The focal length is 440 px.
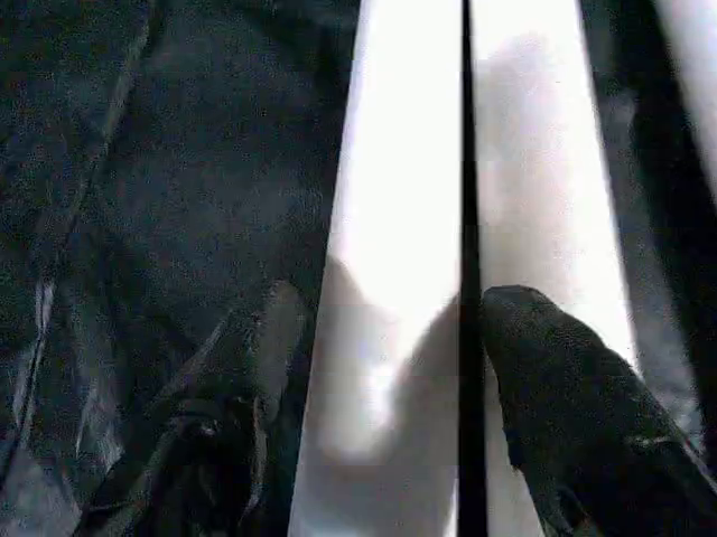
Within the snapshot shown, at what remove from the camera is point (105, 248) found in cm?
18.5

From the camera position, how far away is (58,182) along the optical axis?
192mm

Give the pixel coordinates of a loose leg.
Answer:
[392, 247]

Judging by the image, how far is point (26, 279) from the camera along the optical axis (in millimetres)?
179

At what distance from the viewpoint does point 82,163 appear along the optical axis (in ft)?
0.640

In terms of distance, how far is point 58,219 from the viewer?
18.7 centimetres

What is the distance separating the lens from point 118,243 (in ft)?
0.609

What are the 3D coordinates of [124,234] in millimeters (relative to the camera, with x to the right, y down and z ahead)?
(-98, -17, 187)

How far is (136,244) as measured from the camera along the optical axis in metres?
0.186

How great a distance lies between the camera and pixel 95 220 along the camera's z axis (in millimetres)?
188
